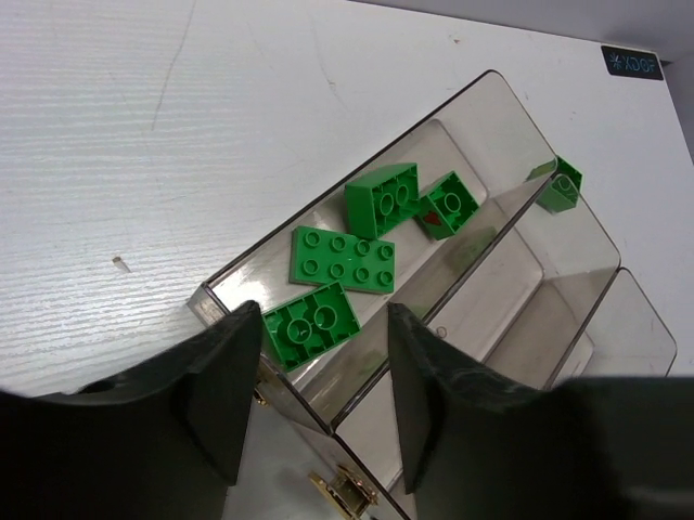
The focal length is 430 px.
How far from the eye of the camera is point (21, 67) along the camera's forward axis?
0.20 meters

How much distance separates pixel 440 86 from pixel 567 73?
16.7 centimetres

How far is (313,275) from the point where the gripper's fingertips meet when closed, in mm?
88

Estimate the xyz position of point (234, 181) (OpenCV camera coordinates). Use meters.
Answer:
(-0.059, -0.047, 0.241)

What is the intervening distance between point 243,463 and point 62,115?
0.643 feet

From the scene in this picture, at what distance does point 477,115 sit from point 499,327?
15.0 cm

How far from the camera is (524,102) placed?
366mm

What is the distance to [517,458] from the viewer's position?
4.6cm

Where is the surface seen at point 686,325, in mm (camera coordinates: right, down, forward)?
(338, 60, 408)

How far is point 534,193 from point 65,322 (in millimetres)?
261

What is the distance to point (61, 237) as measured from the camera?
199mm

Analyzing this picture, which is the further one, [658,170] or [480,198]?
[658,170]

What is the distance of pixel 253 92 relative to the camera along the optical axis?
256 millimetres

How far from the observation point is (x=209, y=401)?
0.291 feet

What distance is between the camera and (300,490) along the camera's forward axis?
0.22 meters

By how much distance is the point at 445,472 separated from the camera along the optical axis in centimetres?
6.4

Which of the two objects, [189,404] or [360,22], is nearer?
[189,404]

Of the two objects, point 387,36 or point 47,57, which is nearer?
point 47,57

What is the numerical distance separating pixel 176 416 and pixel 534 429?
0.185ft

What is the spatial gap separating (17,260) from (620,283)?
356mm

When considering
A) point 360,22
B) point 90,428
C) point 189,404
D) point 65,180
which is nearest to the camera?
point 90,428

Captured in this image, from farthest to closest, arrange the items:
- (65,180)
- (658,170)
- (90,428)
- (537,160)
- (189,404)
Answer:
(658,170) → (537,160) → (65,180) → (189,404) → (90,428)

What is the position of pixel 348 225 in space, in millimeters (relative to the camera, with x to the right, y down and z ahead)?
(6, -24, 265)

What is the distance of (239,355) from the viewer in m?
0.11

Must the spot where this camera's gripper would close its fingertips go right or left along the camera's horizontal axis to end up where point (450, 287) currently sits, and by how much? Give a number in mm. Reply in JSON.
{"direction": "right", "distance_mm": 62}

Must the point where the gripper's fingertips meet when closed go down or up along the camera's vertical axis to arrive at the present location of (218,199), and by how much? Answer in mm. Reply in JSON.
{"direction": "up", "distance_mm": 52}

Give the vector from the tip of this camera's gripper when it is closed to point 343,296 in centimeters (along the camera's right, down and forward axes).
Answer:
(0.8, 0.1, 8.0)
